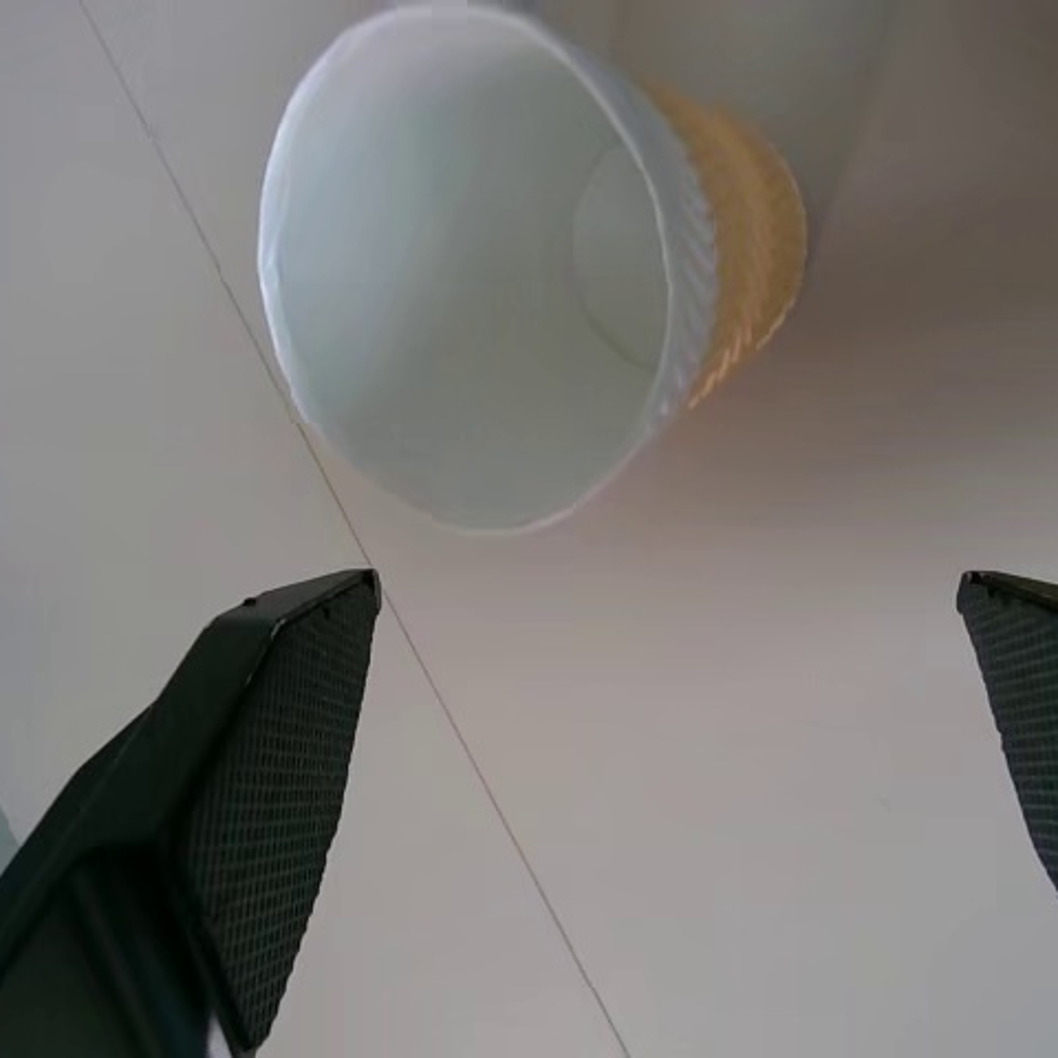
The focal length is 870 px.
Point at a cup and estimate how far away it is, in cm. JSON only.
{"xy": [525, 252], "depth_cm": 17.5}
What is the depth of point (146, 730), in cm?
6.5
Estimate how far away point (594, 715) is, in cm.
25.3
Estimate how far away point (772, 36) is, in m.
0.165
